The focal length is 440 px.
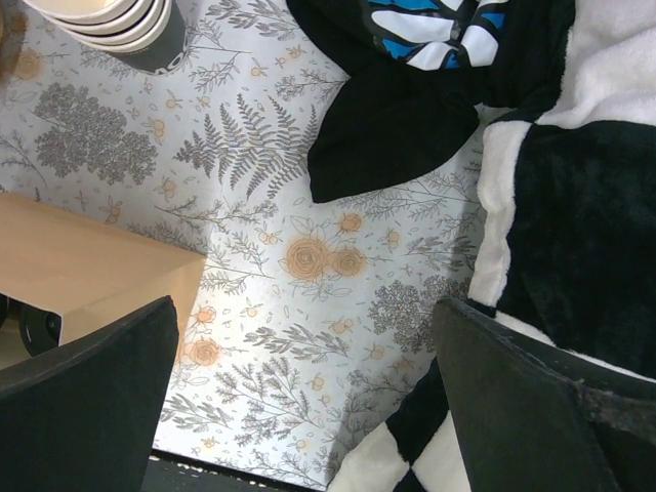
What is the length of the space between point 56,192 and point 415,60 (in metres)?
0.36

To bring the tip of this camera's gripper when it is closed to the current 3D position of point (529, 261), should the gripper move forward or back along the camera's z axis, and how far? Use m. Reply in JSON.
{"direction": "forward", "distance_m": 0.165}

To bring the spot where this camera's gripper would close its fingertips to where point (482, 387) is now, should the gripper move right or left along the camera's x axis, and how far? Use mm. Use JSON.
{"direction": "right", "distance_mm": 45}

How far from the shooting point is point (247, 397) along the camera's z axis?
0.45 m

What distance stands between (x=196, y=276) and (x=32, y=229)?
0.482 ft

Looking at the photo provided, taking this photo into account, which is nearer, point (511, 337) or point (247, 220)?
point (511, 337)

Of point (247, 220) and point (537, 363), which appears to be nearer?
point (537, 363)

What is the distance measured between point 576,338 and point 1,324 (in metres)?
0.41

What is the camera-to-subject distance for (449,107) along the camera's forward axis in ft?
1.32

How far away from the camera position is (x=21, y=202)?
15.29 inches

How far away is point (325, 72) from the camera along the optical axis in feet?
1.42

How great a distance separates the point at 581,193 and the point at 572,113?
6.1cm

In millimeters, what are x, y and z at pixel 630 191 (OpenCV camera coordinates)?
(187, -34, 282)

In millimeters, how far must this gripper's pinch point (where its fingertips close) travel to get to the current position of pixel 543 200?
230

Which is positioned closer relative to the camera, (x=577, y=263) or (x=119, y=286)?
(x=119, y=286)

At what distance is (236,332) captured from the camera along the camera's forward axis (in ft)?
1.47

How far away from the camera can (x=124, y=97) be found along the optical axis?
1.391 feet

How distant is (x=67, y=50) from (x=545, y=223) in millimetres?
452

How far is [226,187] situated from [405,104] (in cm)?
18.8

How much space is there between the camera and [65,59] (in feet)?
1.37

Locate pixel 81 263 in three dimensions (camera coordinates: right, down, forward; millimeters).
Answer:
(-141, 10, 246)

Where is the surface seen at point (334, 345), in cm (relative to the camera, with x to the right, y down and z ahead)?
(0.6, 10.2, 45.3)

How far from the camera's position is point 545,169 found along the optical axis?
311 millimetres

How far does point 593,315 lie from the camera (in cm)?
28.8

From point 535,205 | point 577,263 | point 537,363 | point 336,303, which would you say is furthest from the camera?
point 336,303

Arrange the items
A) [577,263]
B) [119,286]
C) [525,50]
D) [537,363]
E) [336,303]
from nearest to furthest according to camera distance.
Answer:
[537,363], [119,286], [577,263], [525,50], [336,303]

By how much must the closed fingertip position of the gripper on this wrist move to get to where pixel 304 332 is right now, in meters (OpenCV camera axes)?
(-0.016, 0.068, 0.301)
